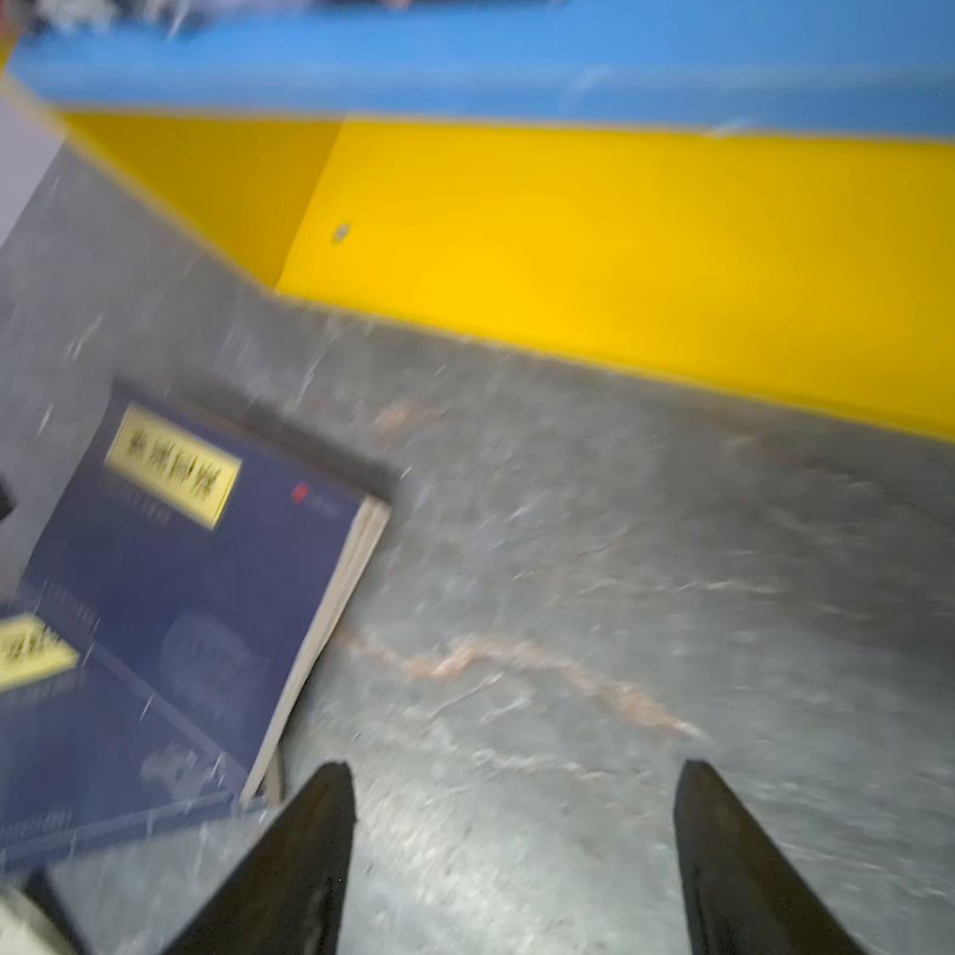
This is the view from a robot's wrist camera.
Q1. In the direction the gripper is pointing, how far off is the yellow label at column 155, row 453?
(A) 0.095 metres (B) 0.143 metres (C) 0.214 metres
A1. C

Q2. Am I, at my fingertips, closer than 0.1 metres to the book at column 132, row 676?
(A) No (B) Yes
A2. A

Q3. Identify whether the yellow label at column 155, row 453 is left or right of the gripper in the image.
(A) right (B) left
A3. B

